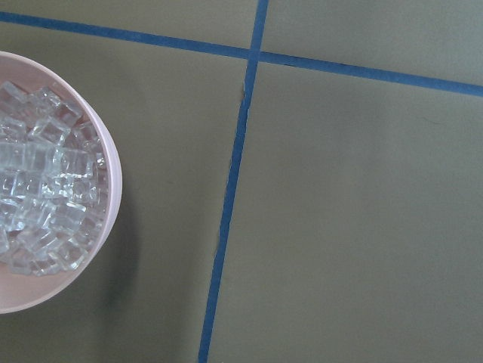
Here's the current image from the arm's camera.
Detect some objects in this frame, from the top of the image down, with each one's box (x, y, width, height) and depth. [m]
1. pink bowl: [0, 51, 122, 262]; 0.296 m
2. clear plastic cube: [0, 82, 27, 35]; 0.310 m
3. clear plastic cube: [53, 101, 29, 26]; 0.311 m
4. clear plastic cube: [0, 113, 27, 29]; 0.310 m
5. clear plastic cube: [29, 116, 41, 30]; 0.307 m
6. clear plastic cube: [72, 122, 28, 27]; 0.310 m
7. clear plastic cube: [24, 142, 36, 33]; 0.299 m
8. clear plastic cube: [8, 143, 18, 27]; 0.299 m
9. clear plastic cube: [60, 148, 34, 30]; 0.305 m
10. clear plastic cube: [0, 169, 25, 28]; 0.299 m
11. clear plastic cube: [68, 178, 30, 25]; 0.306 m
12. clear plastic cube: [0, 197, 24, 35]; 0.300 m
13. clear plastic cube: [14, 197, 43, 31]; 0.301 m
14. clear plastic cube: [49, 201, 37, 33]; 0.302 m
15. clear plastic cube: [17, 227, 46, 26]; 0.305 m
16. clear plastic cube: [0, 227, 10, 27]; 0.311 m
17. clear plastic cube: [55, 237, 33, 34]; 0.306 m
18. clear plastic cube: [8, 248, 26, 27]; 0.313 m
19. clear plastic cube: [32, 253, 31, 23]; 0.309 m

